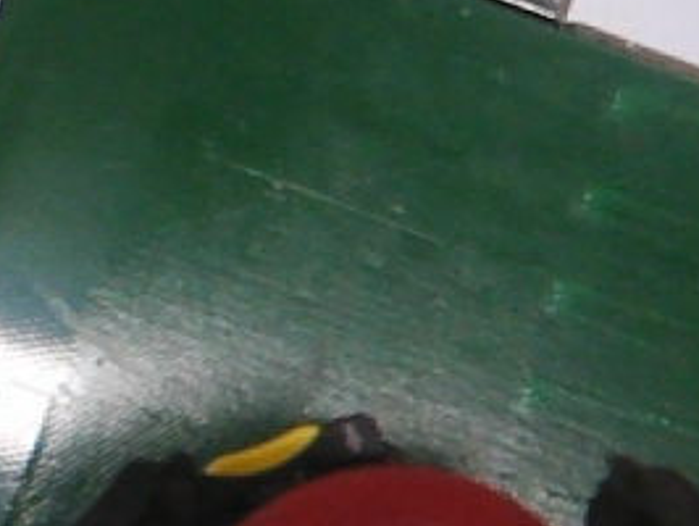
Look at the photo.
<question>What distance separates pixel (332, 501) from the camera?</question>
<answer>Estimated at 11.1 cm.</answer>
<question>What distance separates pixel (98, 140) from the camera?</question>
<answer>Estimated at 18.0 cm.</answer>
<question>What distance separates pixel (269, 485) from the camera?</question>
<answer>Estimated at 16.8 cm.</answer>
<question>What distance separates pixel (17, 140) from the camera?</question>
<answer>Estimated at 18.0 cm.</answer>
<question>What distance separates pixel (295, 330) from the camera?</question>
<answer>Estimated at 17.9 cm.</answer>
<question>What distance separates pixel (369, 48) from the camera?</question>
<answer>Estimated at 18.6 cm.</answer>
